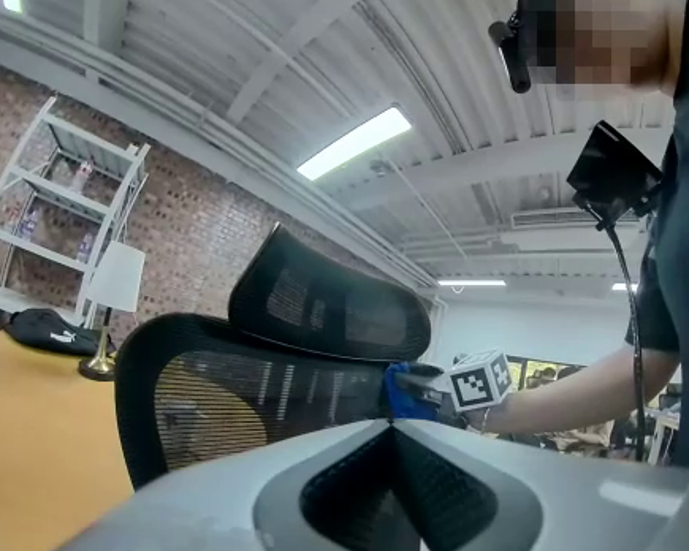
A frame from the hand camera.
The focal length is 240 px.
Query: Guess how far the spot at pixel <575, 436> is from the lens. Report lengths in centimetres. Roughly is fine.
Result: ~78 centimetres
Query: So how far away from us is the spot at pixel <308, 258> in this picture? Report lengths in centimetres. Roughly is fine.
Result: ~32 centimetres
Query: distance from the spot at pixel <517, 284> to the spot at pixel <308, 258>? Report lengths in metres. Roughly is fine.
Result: ~4.54 metres
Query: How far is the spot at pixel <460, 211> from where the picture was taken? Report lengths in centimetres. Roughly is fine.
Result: ~276 centimetres
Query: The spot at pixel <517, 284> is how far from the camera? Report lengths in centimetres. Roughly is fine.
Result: ~362 centimetres
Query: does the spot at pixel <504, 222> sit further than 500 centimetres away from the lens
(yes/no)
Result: No
